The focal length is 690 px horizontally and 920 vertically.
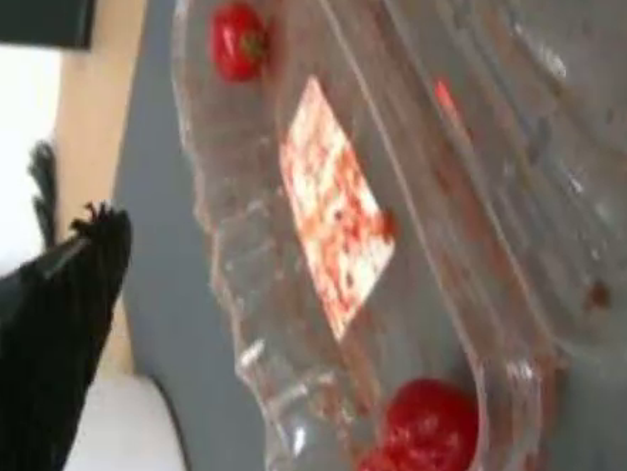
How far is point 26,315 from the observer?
9.5 cm

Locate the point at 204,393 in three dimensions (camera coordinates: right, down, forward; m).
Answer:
(-0.056, 0.062, 0.368)

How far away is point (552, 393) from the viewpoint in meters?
0.158

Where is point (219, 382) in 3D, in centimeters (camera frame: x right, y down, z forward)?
(-4.6, 5.4, 34.9)

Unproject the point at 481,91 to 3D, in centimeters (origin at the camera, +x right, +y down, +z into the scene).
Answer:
(4.2, -2.7, 16.9)

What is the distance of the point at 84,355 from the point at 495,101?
0.348ft

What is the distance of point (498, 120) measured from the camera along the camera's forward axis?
0.546 ft

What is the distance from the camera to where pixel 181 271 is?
0.394 metres

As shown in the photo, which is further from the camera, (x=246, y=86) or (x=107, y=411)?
(x=107, y=411)

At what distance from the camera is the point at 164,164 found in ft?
1.364

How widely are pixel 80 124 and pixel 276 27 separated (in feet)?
1.432

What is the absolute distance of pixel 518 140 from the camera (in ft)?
0.535

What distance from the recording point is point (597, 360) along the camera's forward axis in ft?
0.481

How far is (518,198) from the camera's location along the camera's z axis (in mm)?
160

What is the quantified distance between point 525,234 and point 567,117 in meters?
0.022

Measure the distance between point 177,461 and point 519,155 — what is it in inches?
10.88

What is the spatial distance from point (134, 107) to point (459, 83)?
0.342m

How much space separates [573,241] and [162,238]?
0.307 meters

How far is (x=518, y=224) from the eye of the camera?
6.17 inches
